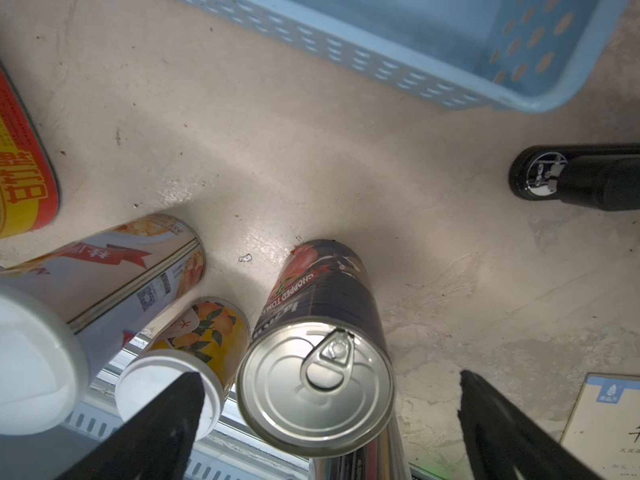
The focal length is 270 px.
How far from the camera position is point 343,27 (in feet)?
0.348

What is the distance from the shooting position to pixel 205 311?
8.67 inches

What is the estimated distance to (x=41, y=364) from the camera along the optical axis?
0.359 ft

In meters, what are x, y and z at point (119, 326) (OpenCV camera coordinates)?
(-0.098, 0.039, 0.136)

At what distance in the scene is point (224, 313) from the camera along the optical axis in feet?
0.737

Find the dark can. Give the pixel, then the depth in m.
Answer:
[317,391], 0.126 m

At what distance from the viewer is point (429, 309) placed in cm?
23.2

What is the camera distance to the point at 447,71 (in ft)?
0.349

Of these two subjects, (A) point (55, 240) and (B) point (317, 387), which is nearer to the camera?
(B) point (317, 387)

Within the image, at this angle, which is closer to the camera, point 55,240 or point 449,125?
point 449,125

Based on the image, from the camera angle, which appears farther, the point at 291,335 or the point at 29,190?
the point at 29,190

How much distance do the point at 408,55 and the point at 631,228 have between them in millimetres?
243

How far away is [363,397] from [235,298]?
0.478 ft

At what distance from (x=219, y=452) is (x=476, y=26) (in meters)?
0.405

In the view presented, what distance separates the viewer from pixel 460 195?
0.667ft

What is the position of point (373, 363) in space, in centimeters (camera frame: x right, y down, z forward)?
(2.5, 5.3, 12.3)

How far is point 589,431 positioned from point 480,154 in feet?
0.946

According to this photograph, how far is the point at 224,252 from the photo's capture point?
0.738ft
